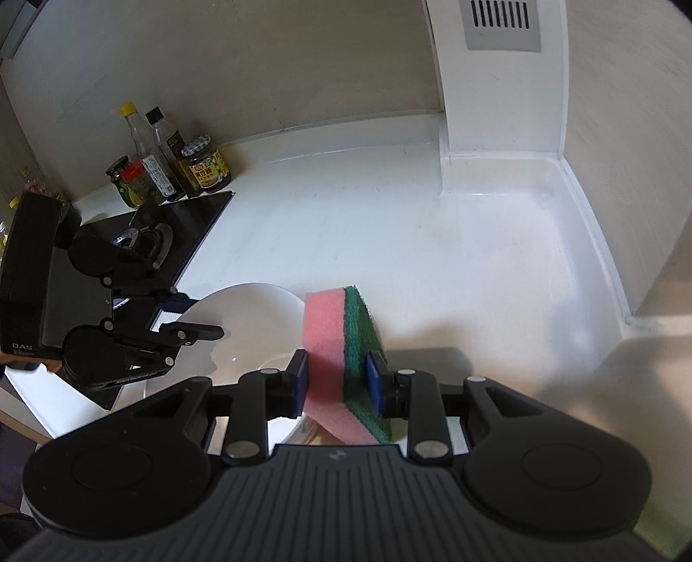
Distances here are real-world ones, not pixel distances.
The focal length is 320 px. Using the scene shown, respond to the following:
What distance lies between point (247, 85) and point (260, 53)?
69 mm

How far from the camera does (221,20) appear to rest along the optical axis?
0.38m

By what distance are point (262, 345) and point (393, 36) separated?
455 millimetres

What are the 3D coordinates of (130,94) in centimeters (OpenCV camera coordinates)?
(-46.9, -41.5, 50.2)

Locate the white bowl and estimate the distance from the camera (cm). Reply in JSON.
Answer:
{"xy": [251, 327], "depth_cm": 28.6}

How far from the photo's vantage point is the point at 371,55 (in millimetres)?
401

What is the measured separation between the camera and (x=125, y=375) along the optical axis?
0.19m

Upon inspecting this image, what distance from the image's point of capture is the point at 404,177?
414mm

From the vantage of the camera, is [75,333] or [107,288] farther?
[107,288]

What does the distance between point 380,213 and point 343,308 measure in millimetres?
253

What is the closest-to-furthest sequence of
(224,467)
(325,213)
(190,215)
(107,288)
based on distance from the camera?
(224,467)
(107,288)
(325,213)
(190,215)

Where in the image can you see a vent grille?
(504, 24)

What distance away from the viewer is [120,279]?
21.9 cm

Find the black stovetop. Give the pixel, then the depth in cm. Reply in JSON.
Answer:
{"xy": [185, 224], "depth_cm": 47.9}

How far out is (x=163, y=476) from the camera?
44 millimetres

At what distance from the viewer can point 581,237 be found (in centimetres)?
23.0

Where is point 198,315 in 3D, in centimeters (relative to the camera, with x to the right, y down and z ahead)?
(-13.3, 3.0, 27.5)

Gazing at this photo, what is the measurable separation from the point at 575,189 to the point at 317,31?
42.1 centimetres

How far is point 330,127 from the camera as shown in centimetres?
50.0

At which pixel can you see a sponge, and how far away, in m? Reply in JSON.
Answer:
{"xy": [341, 345], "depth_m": 0.130}

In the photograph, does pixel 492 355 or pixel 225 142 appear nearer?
pixel 492 355
